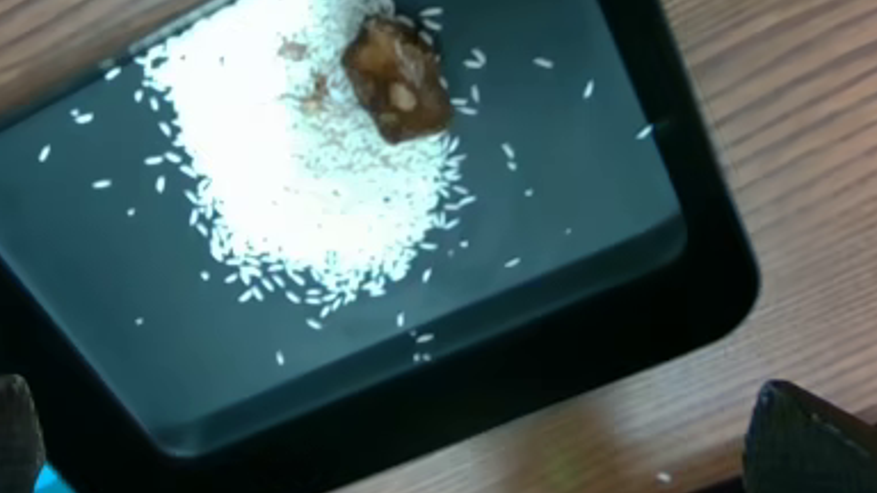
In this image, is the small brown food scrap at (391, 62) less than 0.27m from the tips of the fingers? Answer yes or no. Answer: yes
